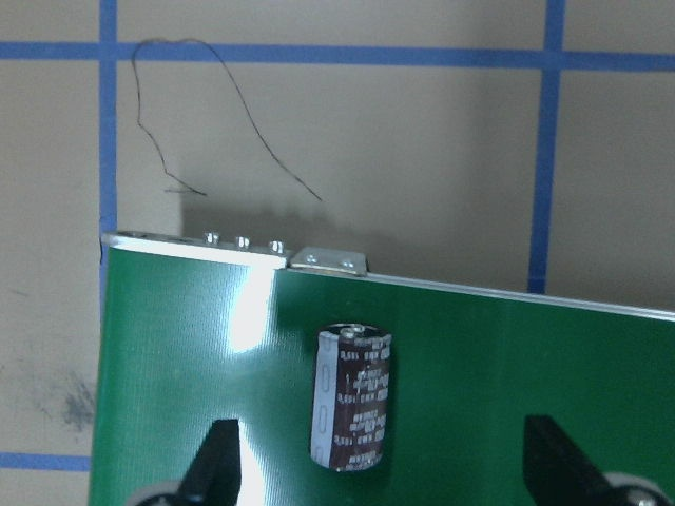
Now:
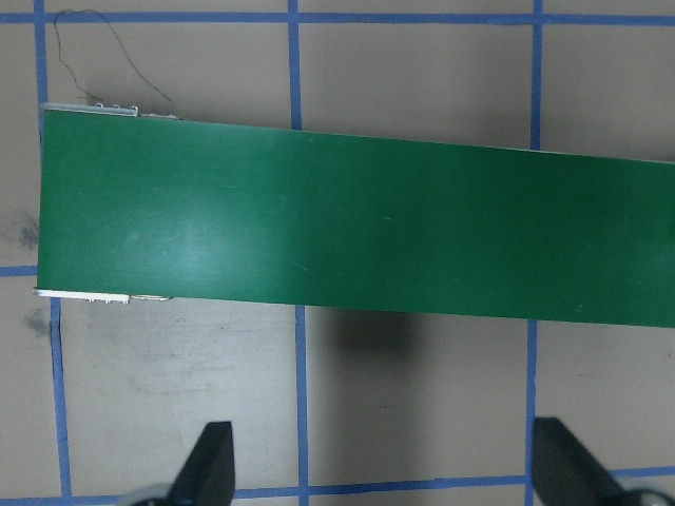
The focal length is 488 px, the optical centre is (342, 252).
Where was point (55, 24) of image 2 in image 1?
[133, 63]
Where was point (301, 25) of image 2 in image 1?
[564, 74]
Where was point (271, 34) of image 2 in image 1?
[512, 87]
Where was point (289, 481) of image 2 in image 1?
out of view
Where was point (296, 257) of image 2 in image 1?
out of view
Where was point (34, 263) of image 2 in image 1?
[83, 451]
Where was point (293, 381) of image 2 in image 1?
out of view
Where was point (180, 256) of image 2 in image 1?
out of view
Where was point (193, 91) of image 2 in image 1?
[361, 185]
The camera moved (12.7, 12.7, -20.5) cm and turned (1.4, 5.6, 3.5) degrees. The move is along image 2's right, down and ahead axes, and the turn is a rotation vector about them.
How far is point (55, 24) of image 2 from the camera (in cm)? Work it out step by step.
Match in image 1: (133, 63)
Lens distortion: small
Without the rotation = (133, 63) rotated by (-1.4, -5.6, -3.5) degrees = (65, 83)
Disparity in y = 83 − 24 = 59 px
Pixels from centre = 83 − 252 = -169 px
Depth = (focal length × move down − pixels from centre × move ahead) ÷ disparity = (488 × 12.7 − (-169) × (-20.5)) ÷ 59 = (6197.6 − 3464.5) ÷ 59 = 2733.1 ÷ 59 = 46.3 cm
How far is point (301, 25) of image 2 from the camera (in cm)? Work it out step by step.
Match in image 1: (564, 74)
Lens distortion: small
Without the rotation = (564, 74) rotated by (-1.4, -5.6, -3.5) degrees = (497, 83)
Disparity in x = 497 − 301 = 196 px
Pixels from centre = 497 − 342 = 155 px
Depth = (focal length × move right − pixels from centre × move ahead) ÷ disparity = (488 × 12.7 − 155 × (-20.5)) ÷ 196 = (6197.6 − (-3177.5)) ÷ 196 = 9375.1 ÷ 196 = 47.8 cm
